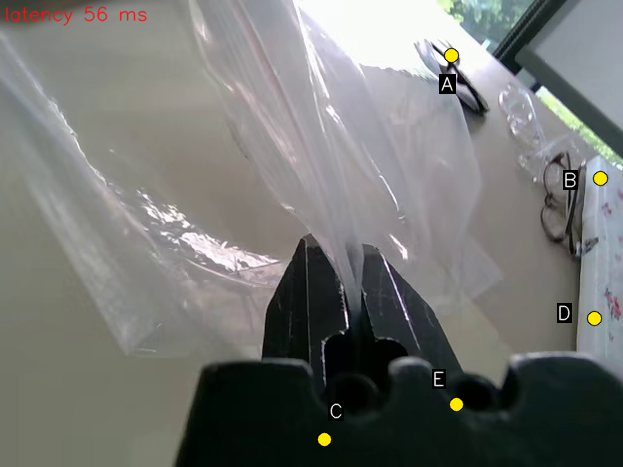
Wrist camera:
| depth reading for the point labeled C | 5 centimetres |
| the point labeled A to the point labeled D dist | 34 centimetres |
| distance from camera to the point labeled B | 40 centimetres |
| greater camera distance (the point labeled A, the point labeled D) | The point labeled A |
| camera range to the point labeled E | 6 centimetres |
